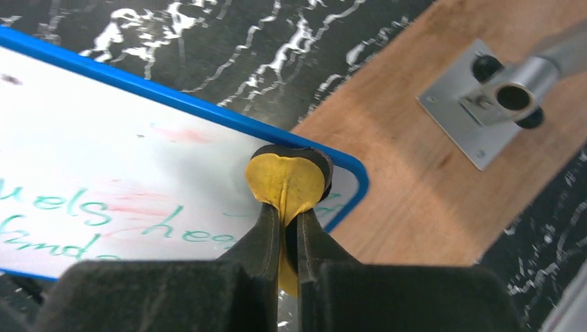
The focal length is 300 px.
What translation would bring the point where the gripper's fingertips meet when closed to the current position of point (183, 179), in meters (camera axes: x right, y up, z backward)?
(-0.048, 0.012, -0.002)

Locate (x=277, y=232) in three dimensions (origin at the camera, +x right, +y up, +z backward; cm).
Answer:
(-0.6, -2.1, -10.1)

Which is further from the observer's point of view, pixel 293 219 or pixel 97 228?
pixel 97 228

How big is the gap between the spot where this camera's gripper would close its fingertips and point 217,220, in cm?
4.6

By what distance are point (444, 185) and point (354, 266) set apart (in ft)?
0.994

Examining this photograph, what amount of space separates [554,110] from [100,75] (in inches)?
16.38

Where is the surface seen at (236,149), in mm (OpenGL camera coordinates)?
(-26, 9, -135)

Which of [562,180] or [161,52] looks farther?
[562,180]

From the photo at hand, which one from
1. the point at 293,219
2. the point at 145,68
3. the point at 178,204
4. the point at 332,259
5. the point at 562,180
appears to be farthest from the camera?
the point at 562,180

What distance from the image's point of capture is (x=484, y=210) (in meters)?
0.305

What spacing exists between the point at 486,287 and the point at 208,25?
0.321 meters

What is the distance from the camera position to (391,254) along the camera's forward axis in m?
0.290

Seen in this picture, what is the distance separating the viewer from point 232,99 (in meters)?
0.292

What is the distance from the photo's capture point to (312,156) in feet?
0.398

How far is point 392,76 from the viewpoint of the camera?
0.302 metres

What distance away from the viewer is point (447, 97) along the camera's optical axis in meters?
0.305

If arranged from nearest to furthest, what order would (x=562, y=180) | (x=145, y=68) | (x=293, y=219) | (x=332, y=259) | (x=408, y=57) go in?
(x=332, y=259) < (x=293, y=219) < (x=145, y=68) < (x=408, y=57) < (x=562, y=180)

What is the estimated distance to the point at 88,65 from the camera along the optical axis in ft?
0.379

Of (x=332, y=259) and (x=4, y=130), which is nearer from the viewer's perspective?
(x=332, y=259)

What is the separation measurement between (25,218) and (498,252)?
408 millimetres

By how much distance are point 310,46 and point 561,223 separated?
33.7 cm

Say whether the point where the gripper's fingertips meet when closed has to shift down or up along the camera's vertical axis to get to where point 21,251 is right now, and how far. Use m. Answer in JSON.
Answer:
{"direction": "down", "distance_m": 0.038}

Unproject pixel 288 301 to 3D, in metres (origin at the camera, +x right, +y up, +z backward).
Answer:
(-0.006, -0.127, -0.288)

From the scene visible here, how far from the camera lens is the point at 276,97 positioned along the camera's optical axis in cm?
29.8

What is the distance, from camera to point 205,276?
0.034 metres

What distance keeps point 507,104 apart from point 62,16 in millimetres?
414

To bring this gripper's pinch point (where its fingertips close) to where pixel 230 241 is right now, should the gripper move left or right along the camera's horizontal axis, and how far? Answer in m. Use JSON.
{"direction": "left", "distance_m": 0.032}
